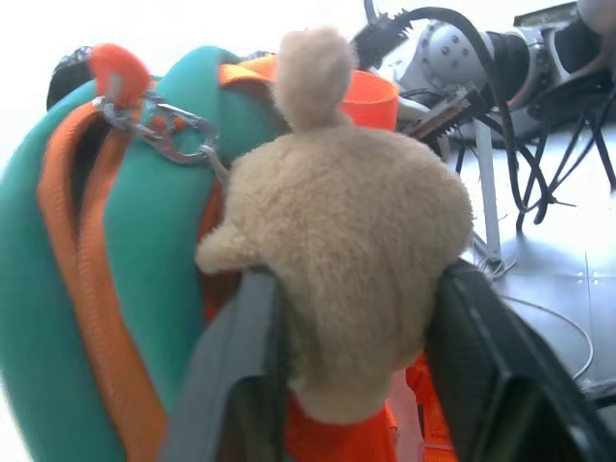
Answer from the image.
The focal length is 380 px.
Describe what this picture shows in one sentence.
A tan plush toy sits between dark gripper fingers beside a green and orange fabric item with a metal clasp, with robotic equipment and black cables in the background.
I'd like the distance from the camera to the spot at pixel (x=387, y=176). Give it in cm. No need to be exact. Return JSON.
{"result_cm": 8}
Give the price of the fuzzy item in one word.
Can't tell; the photo doesn't show its price.
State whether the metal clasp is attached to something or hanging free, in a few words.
Attached to an orange loop
Hey, which is nearer the camera, the plush toy at (x=356, y=250) or the spot at pixel (x=219, y=51)? Return JSON.
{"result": "plush toy at (x=356, y=250)"}
